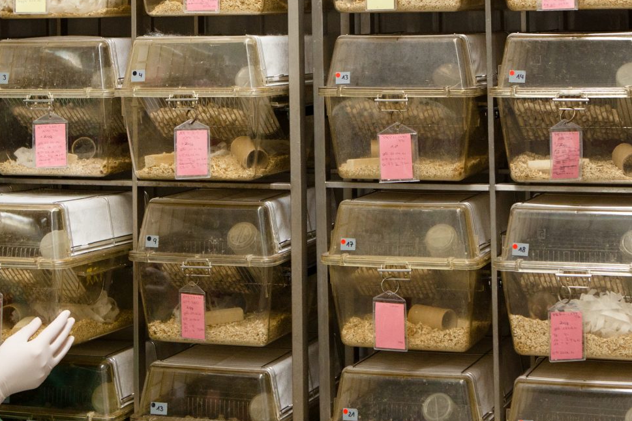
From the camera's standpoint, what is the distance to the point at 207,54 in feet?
10.6

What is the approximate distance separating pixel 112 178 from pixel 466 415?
4.01 ft

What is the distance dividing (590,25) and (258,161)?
105 centimetres

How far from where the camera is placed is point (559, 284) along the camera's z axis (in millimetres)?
3064

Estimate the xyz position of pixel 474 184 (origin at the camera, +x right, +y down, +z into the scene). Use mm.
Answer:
(432, -73, 3266)

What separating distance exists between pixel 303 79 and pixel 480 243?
67 centimetres

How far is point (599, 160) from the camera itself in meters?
3.05

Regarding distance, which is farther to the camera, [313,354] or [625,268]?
[313,354]

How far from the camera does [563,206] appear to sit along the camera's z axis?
3.09 metres

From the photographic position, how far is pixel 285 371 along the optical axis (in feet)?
11.1

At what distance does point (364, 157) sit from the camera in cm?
321

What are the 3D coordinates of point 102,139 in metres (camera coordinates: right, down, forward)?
(-0.60, -0.20, 3.38)

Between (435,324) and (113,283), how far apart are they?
948 mm

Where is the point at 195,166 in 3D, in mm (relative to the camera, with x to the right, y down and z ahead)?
(-327, -120, 3247)

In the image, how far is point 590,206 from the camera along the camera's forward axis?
3077 mm

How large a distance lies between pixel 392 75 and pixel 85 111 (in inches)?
34.9

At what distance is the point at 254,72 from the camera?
3.19 metres

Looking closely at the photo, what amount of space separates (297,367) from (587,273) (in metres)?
0.85

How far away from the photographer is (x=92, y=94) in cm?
332
